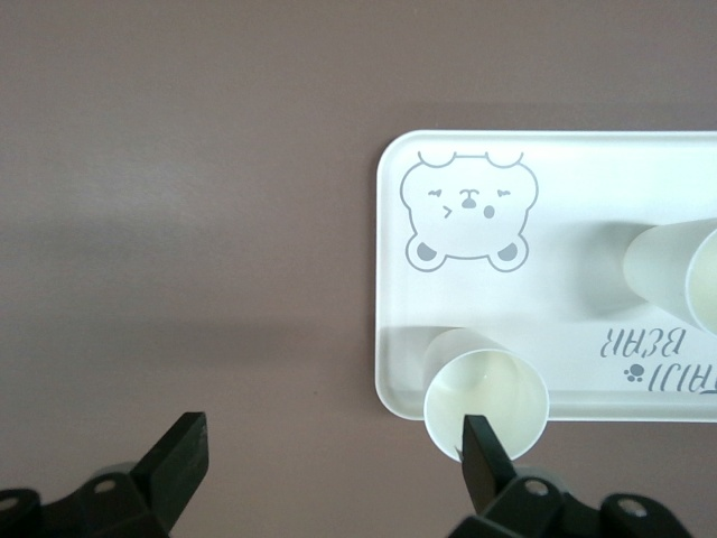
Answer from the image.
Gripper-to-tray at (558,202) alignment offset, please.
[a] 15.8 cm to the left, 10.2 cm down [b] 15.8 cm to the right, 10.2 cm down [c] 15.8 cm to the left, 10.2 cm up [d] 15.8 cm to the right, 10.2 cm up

d

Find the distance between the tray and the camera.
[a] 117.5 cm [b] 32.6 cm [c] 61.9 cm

b

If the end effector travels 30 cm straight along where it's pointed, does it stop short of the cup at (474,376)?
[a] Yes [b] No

b

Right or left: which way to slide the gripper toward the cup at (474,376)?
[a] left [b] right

b

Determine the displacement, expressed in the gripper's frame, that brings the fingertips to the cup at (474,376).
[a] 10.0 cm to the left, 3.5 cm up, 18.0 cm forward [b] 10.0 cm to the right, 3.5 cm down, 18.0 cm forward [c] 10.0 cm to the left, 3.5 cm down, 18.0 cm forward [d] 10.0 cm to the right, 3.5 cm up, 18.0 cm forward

b

